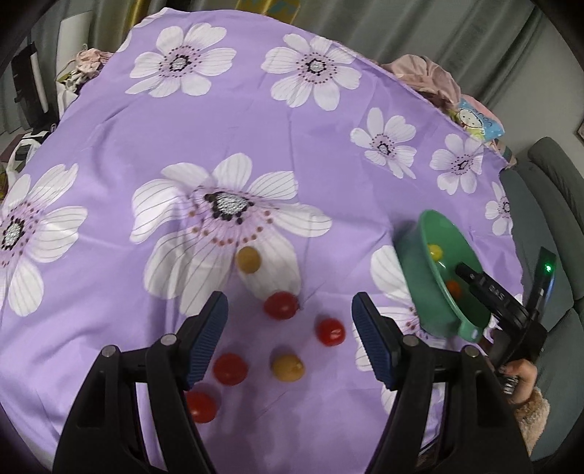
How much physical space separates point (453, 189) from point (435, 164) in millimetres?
116

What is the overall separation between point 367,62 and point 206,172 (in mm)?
517

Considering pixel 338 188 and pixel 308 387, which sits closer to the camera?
pixel 308 387

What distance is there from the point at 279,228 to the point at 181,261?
0.355 ft

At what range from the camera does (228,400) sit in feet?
0.466

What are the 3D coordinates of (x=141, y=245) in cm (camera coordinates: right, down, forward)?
(-14.9, 0.7, 18.3)

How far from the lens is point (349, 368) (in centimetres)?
19.6

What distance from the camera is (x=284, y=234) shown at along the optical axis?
0.244 m

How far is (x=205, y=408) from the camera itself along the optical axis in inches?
4.65

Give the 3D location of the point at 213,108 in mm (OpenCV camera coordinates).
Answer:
(-156, -255, 366)

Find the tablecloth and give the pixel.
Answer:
(109, 120)

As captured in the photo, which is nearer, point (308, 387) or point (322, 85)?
point (308, 387)

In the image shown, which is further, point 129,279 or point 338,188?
point 338,188

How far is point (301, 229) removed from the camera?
24.9 cm

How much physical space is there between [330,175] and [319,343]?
274mm

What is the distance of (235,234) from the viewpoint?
0.750 ft

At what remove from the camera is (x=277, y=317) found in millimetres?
194

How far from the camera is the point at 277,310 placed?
0.192 metres
